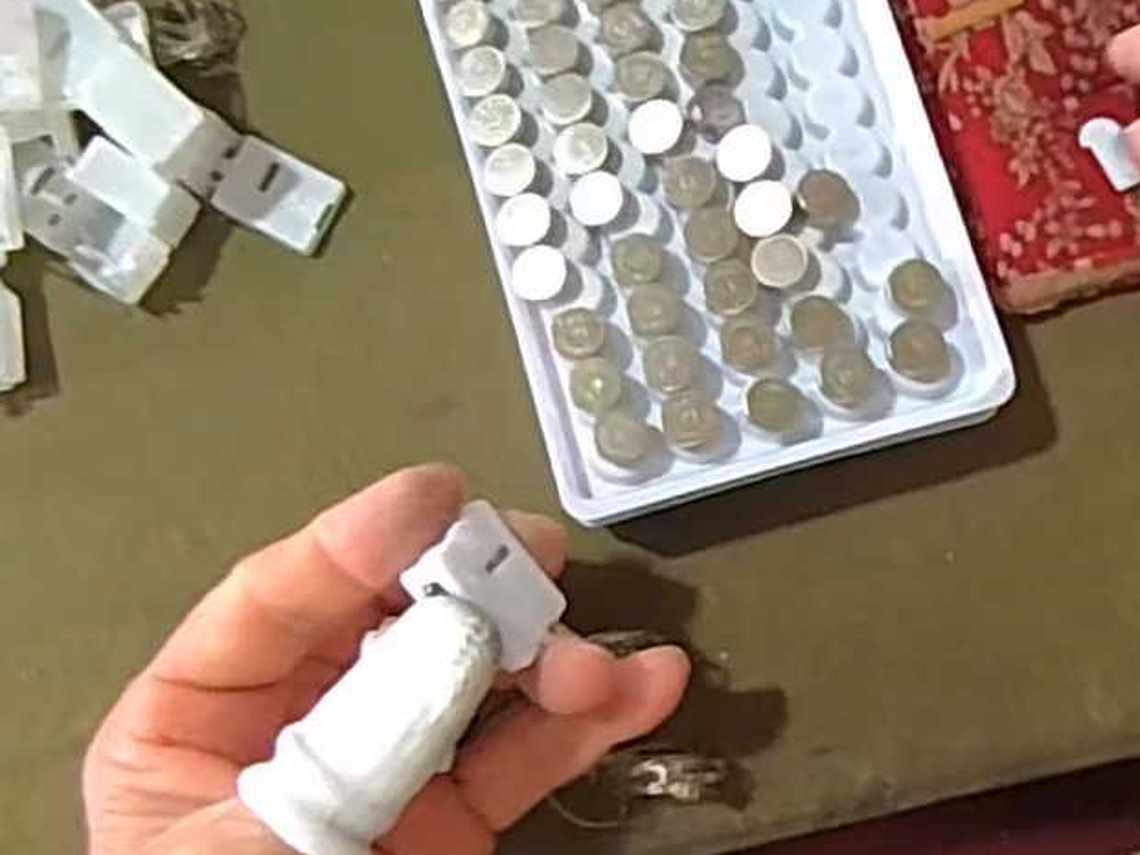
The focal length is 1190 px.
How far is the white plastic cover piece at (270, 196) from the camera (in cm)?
28.1
